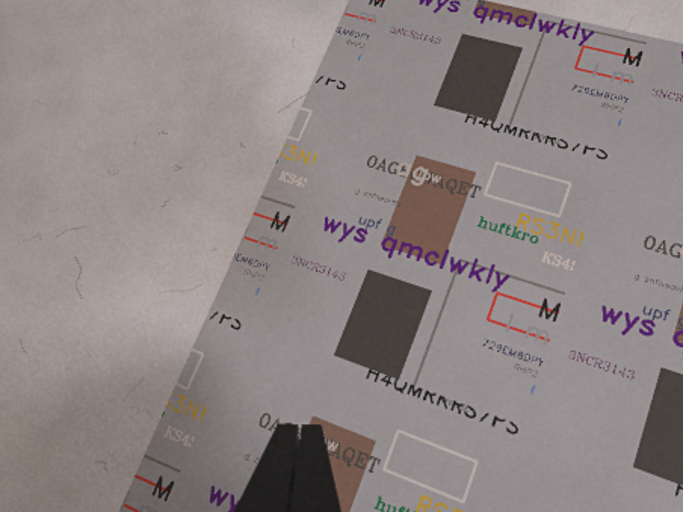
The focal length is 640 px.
Question: Tell me how far into the scene the spot at pixel (624, 438) sits, measured from the camera. A rough figure will do.
Answer: ~7 inches

Question: what depth is the spot at pixel (649, 384) at
A rough figure will do.
Answer: ~7 inches

Question: What's the depth to the spot at pixel (106, 49)? A rough figure will do.
Answer: ~9 inches

Question: Distance between the spot at pixel (265, 37) and the spot at pixel (106, 49) please
A rough figure will do.
Answer: ~2 inches

